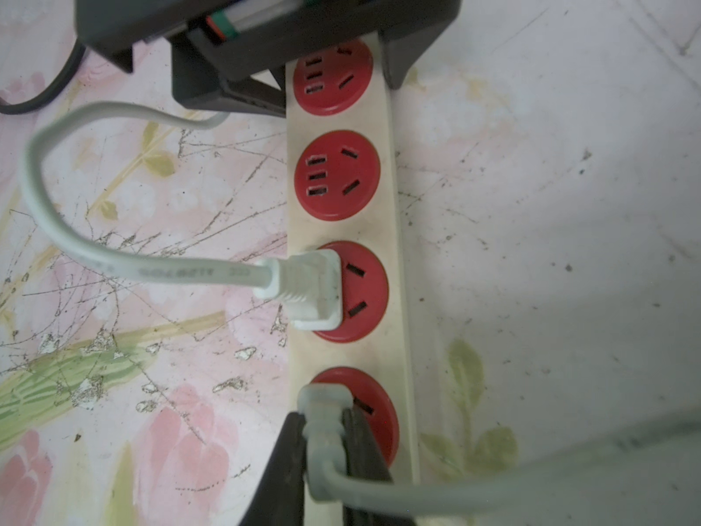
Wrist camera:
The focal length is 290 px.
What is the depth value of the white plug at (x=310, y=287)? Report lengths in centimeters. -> about 9.5 cm
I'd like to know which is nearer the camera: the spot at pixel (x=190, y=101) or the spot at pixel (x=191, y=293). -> the spot at pixel (x=190, y=101)
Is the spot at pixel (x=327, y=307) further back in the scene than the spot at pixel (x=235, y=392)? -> no
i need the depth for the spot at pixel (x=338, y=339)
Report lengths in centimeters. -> about 11.6 cm
